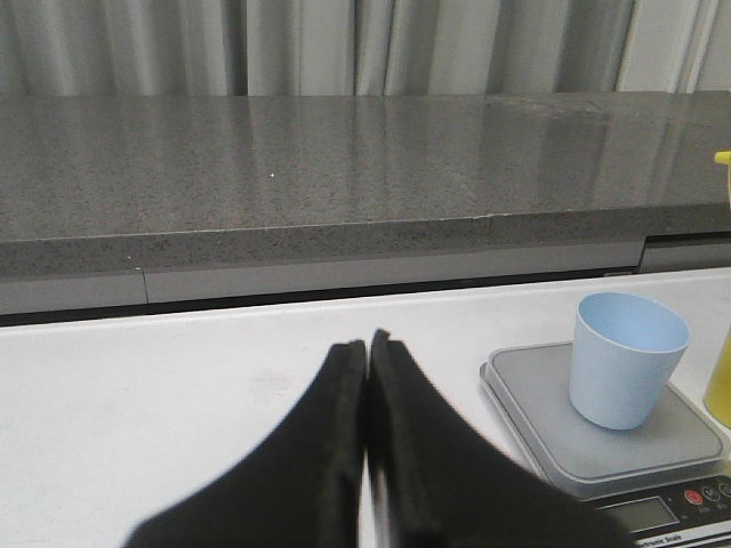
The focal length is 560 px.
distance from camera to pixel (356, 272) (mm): 627
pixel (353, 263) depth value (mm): 620
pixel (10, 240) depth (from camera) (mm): 532
